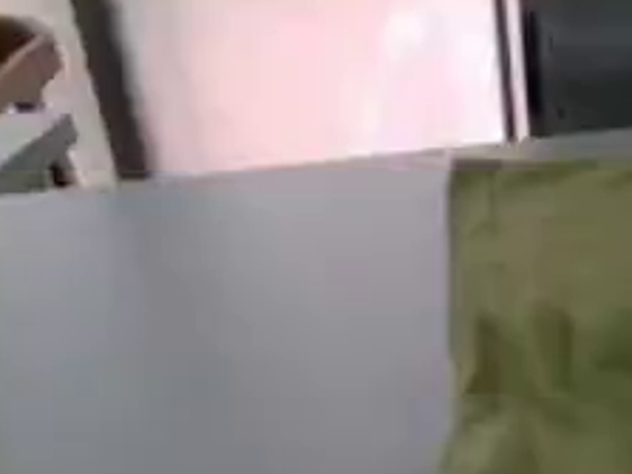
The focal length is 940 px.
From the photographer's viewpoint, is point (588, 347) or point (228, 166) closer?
point (588, 347)

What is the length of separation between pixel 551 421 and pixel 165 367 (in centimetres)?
14.2

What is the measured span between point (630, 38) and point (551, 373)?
79.8 cm

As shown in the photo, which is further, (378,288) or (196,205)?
(196,205)

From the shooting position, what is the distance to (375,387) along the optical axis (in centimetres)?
29.6

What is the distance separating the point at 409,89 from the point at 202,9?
1.231 ft

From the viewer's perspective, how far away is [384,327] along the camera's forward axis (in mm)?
333

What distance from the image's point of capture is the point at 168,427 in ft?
0.973

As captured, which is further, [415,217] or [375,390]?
[415,217]

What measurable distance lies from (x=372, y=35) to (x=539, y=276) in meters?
1.325

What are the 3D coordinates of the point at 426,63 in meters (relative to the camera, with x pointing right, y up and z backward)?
(0.194, 0.295, -1.613)

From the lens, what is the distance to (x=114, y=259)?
44.1cm

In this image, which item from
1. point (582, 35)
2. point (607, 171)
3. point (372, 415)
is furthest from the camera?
point (582, 35)

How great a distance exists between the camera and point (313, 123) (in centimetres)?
170.4

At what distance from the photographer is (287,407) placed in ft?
0.965

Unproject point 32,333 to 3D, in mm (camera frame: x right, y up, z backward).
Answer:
(-107, -38, -381)

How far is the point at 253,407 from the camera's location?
0.298 m

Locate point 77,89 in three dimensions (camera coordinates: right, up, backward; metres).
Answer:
(-0.410, 0.257, -1.761)

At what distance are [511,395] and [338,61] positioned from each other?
1.423m

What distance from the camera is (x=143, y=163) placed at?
1784 millimetres

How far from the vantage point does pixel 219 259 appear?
0.419 meters

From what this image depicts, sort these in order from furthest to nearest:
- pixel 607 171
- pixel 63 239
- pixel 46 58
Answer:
1. pixel 46 58
2. pixel 63 239
3. pixel 607 171

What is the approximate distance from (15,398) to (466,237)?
18.0cm
